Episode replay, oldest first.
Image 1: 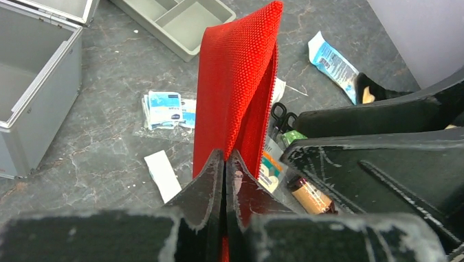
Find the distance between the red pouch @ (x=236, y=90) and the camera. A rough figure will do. Close to 5 inches.
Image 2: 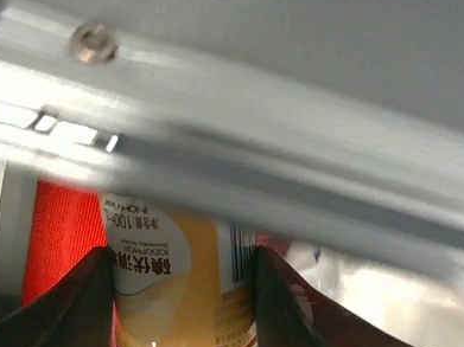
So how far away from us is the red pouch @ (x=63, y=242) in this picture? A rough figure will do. I'd say 7 inches.
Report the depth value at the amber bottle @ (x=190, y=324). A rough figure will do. Roughly 5 inches.
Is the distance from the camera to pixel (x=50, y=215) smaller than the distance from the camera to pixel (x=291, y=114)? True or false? false
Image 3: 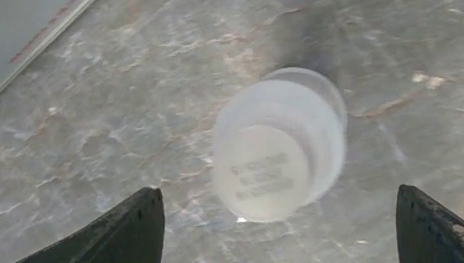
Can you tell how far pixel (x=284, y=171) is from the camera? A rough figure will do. It's roughly 6 inches from the lens.
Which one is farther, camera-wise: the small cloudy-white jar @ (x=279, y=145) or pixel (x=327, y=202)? pixel (x=327, y=202)
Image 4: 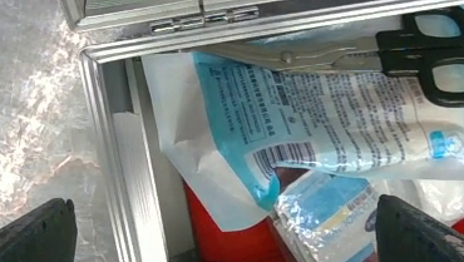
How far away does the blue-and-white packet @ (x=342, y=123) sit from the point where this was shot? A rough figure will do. Approximately 9 inches.
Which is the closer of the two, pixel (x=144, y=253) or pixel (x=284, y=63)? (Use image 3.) Pretty sure it's pixel (x=144, y=253).
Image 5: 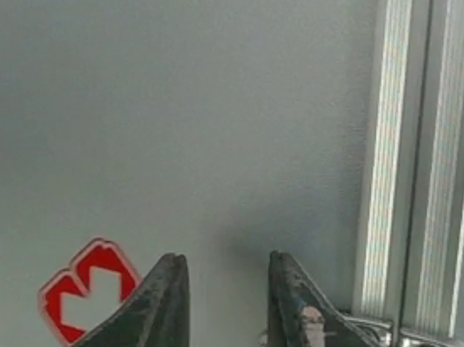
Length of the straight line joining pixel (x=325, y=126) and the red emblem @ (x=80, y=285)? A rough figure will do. approx 3 inches
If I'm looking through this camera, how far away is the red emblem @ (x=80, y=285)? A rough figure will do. It's roughly 7 inches from the lens.
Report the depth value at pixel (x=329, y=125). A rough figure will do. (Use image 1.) Somewhere near 8 inches.
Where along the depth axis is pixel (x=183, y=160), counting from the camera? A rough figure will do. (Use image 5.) It's roughly 6 inches from the lens.
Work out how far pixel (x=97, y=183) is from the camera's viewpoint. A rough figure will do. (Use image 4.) Estimated at 11 inches.
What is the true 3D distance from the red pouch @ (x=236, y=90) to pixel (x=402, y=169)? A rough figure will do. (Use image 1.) 3 inches
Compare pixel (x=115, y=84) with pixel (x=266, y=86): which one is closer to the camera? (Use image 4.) Pixel (x=115, y=84).
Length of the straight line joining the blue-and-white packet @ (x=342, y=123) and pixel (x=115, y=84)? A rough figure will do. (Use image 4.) 4 inches or so.
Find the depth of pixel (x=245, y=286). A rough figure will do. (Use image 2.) Pixel (x=245, y=286) sits about 5 inches away.
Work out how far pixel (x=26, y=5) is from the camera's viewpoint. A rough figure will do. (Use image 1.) Pixel (x=26, y=5) sits about 13 inches away.
